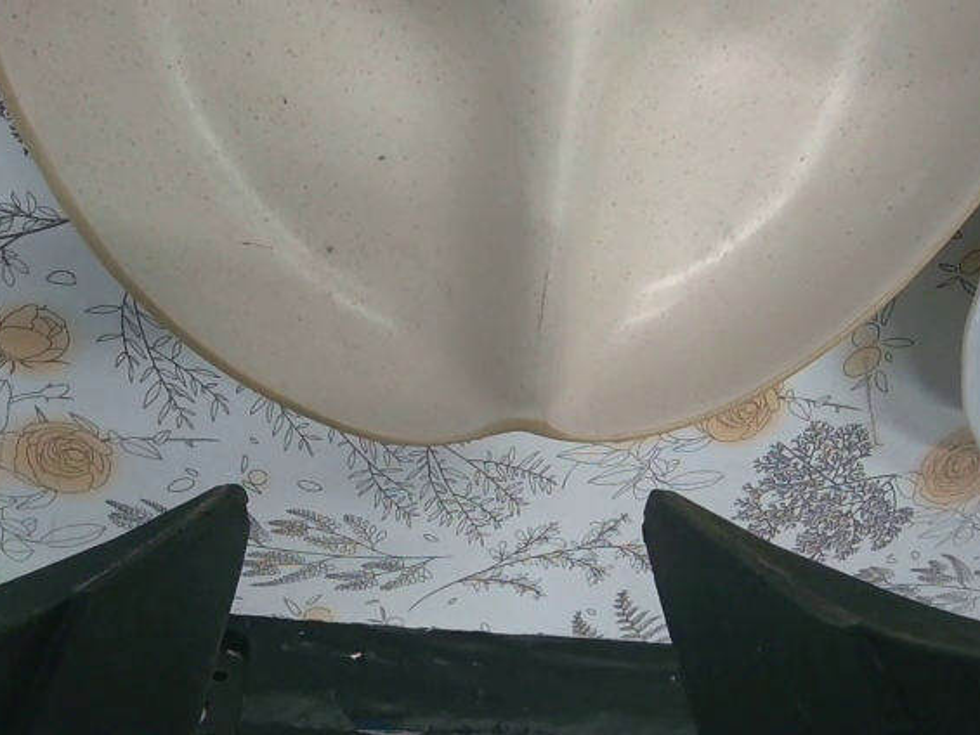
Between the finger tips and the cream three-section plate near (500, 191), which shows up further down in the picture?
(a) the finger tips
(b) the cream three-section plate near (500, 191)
a
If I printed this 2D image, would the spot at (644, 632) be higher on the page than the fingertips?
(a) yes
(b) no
b
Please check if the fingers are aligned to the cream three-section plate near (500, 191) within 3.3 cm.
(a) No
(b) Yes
a
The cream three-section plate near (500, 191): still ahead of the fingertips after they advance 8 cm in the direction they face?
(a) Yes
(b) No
b
